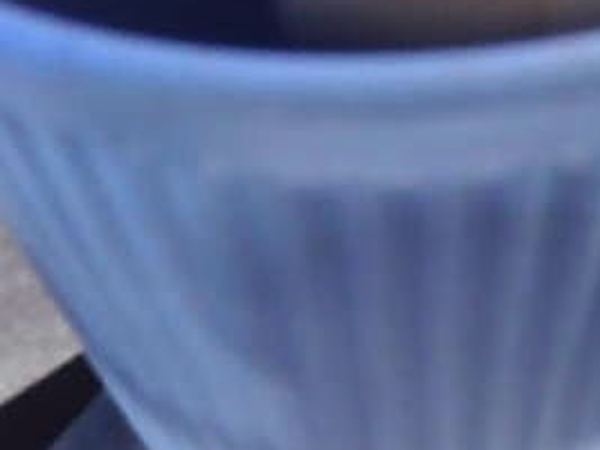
[INFO] line length the surface at (466, 235) to the surface at (594, 424): 3.1cm
[INFO] sensor-to-surface at (585, 446) distance: 8.5cm
[INFO] Euclidean the surface at (585, 446)–the surface at (284, 262): 3.7cm
